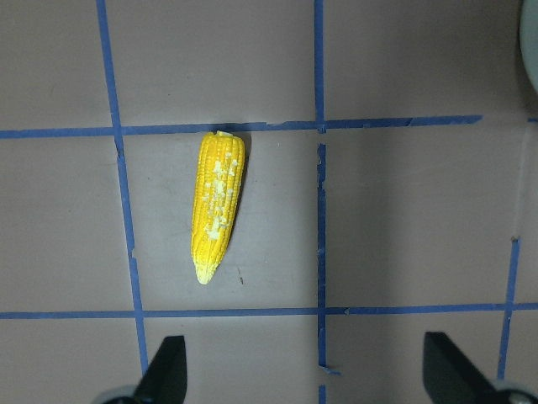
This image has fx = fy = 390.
breadth of the corn ... 5cm
the corn distance from viewpoint ... 42cm
length estimate for the corn ... 18cm
